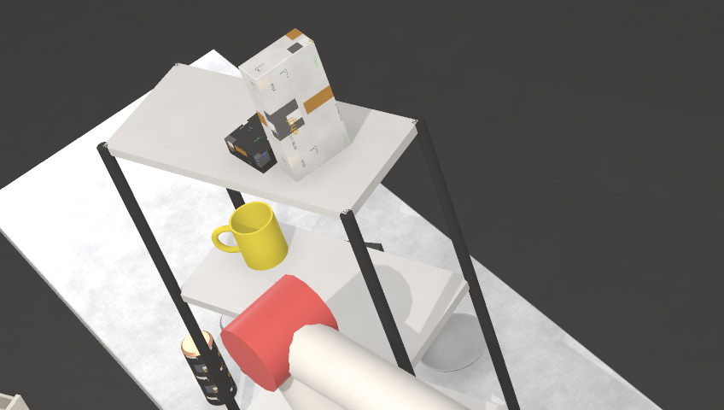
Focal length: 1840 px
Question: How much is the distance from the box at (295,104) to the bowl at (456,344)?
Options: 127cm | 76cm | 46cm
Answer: 76cm

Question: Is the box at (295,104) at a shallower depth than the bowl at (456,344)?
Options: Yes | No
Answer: Yes

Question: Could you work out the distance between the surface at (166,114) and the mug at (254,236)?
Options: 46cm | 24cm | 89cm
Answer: 24cm

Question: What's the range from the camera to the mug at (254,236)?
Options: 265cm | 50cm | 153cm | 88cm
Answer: 265cm

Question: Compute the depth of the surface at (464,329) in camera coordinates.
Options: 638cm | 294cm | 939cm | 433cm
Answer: 294cm

